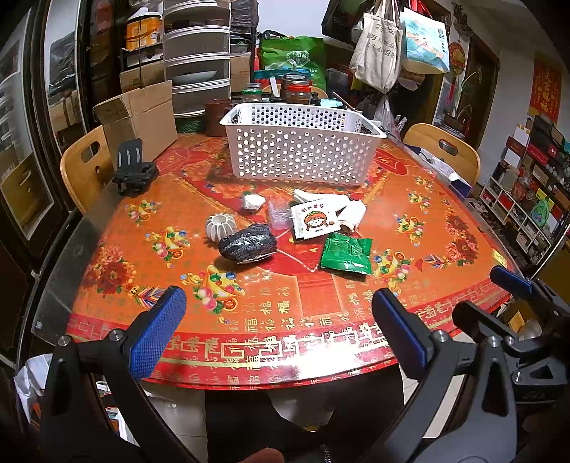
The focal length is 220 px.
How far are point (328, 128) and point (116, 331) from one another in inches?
22.90

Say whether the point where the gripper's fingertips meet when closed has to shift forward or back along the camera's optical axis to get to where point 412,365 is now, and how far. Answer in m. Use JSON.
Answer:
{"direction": "back", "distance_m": 0.071}

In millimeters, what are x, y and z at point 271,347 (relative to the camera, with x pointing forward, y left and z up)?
(204, 8, -129)

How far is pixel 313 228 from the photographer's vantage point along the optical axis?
1.029 feet

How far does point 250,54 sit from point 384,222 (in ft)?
3.466

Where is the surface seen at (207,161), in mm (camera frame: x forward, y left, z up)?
(500, 172, 153)

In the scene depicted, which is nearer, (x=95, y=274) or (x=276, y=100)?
(x=95, y=274)

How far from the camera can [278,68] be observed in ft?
3.263

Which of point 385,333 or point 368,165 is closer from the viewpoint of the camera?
point 385,333

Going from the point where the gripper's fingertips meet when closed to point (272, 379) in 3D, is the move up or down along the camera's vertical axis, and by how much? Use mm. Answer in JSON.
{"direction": "down", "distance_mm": 119}

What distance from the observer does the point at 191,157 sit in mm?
516

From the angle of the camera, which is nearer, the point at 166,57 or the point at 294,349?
the point at 294,349

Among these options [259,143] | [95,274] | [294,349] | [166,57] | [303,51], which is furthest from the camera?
[303,51]

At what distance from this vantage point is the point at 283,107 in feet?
1.621

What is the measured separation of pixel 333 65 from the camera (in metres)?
1.140

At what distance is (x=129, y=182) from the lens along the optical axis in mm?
370

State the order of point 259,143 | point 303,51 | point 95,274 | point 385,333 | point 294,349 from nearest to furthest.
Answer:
point 385,333 → point 294,349 → point 95,274 → point 259,143 → point 303,51

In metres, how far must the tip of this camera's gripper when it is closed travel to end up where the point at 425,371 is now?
0.097

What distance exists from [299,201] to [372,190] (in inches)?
7.39

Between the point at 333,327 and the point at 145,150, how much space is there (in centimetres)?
54.9

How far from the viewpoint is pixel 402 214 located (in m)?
0.380

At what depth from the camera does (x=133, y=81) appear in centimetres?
77.3

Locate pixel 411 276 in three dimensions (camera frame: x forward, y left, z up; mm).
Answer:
(273, -194, -77)

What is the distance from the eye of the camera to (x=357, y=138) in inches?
13.59

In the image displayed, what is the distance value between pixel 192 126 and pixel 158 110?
0.637 ft

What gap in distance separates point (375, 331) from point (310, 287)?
3.88 inches

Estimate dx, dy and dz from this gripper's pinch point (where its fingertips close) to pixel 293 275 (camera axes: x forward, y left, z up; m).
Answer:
(0.144, -0.019, -0.031)
